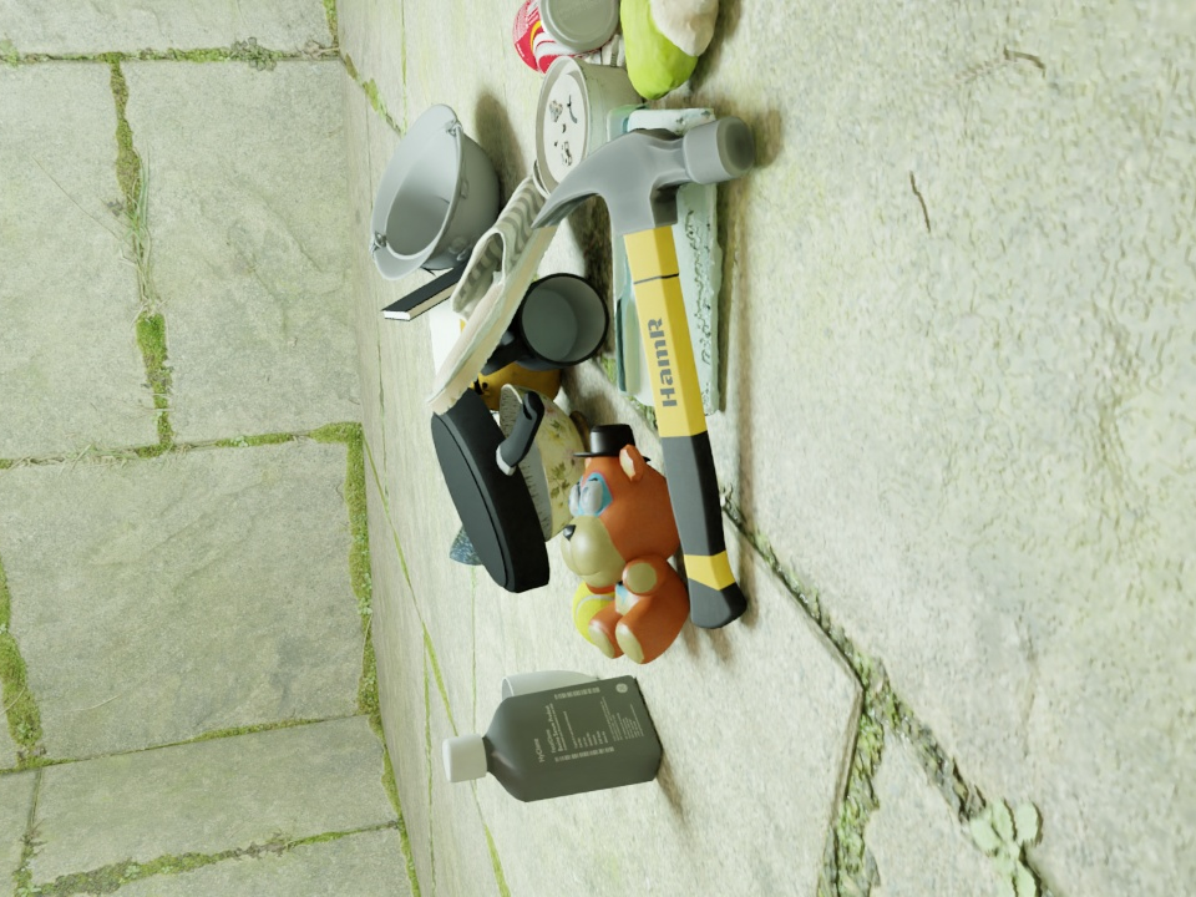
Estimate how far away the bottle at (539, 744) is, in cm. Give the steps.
Edges: (443, 758), (654, 723)
Actual size ≈ 18.0 cm
Size in pixels = √((654 − 443)² + (758 − 723)²) = 214 px
Focal length ≈ 1140 px
Distance from the camera = focal length × actual size ÷ size in pixels = 1140 × 18.0 ÷ 214 = 95.9 cm
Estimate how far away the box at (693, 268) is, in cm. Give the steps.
Edges: (644, 106), (650, 407)
Actual size ≈ 20.4 cm
Size in pixels = √((650 − 644)² + (407 − 106)²) = 301 px
Distance from the camera = focal length × actual size ÷ size in pixels = 1140 × 20.4 ÷ 301 = 77.3 cm
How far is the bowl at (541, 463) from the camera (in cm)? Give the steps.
Edges: (505, 385), (562, 529)
Actual size ≈ 14.1 cm
Size in pixels = √((562 − 505)² + (529 − 385)²) = 155 px
Distance from the camera = focal length × actual size ÷ size in pixels = 1140 × 14.1 ÷ 155 = 103.7 cm
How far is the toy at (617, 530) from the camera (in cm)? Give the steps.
Edges: (597, 426), (641, 663)
Actual size ≈ 17.9 cm
Size in pixels = √((641 − 597)² + (663 − 426)²) = 241 px
Distance from the camera = focal length × actual size ÷ size in pixels = 1140 × 17.9 ÷ 241 = 84.7 cm
